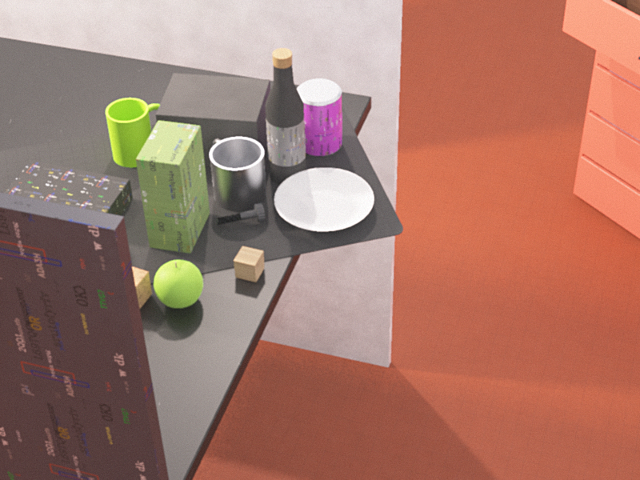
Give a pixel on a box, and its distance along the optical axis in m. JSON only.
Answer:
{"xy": [174, 186], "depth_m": 1.661}

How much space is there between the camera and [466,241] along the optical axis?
3.062 metres

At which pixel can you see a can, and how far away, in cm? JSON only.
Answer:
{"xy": [322, 117], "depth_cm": 186.1}

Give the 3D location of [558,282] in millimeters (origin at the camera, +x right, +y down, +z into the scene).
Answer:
(605, 109, 2936)

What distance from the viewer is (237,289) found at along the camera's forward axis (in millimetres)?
1687

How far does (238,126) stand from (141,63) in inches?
15.58

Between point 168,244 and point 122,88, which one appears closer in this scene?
point 168,244

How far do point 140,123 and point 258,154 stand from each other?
0.202 metres

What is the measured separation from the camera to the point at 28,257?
3.702 feet

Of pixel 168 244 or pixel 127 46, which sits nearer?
pixel 168 244

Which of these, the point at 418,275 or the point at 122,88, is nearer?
the point at 122,88

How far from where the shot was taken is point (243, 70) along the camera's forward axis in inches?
90.21

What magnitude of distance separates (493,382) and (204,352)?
1245mm

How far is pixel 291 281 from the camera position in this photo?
2641mm

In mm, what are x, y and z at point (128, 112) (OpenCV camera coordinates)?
(-317, -211, 1912)

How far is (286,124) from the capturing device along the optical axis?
1781 millimetres

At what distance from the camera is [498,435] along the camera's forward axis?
2.572 metres

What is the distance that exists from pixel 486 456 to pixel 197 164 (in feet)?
3.755

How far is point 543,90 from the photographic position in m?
3.580
